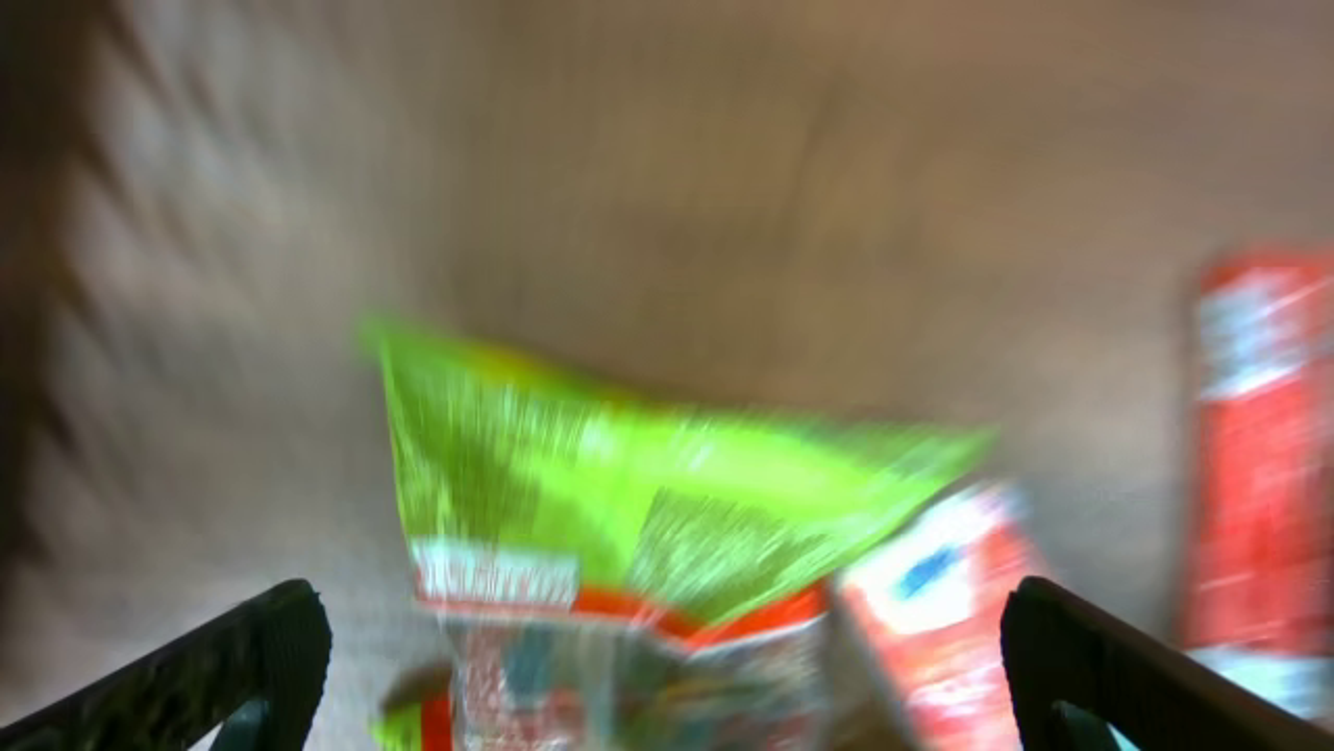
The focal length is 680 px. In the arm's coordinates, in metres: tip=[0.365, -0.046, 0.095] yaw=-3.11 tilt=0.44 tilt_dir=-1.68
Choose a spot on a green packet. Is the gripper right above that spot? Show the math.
Green packet: pixel (624, 501)
Spot straight below the gripper: (642, 498)
Gap right in the image ≈ -0.005 m
Gap up in the image ≈ -0.002 m
Image right, in the arm's axes = (cos(yaw), sin(yaw)) = (cos(-3.11), sin(-3.11)) = (-1.000, -0.032)
Image up, in the arm's axes = (-sin(yaw), cos(yaw)) = (0.032, -1.000)
Move = gap right × image right + gap up × image up = -0.005 × (-1.000, -0.032) + (-0.002) × (0.032, -1.000) = (0.005, 0.002) m
New position = tip + move = (0.365, -0.046) + (0.005, 0.002) = (0.370, -0.044) m
Distance to move = √(0.005² + 0.002²) = 0.005 m
Lined up (within 0.02 m)? 0.005 < 0.02, so yes
